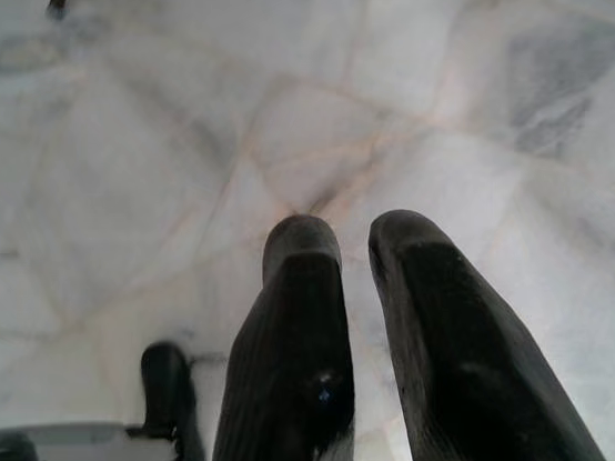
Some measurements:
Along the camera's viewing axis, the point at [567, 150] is 0.676 m out.
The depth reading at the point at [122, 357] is 0.666 m.
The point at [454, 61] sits 0.717 m from the camera.
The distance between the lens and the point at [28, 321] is 0.686 m.
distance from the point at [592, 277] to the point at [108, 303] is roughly 0.722 m
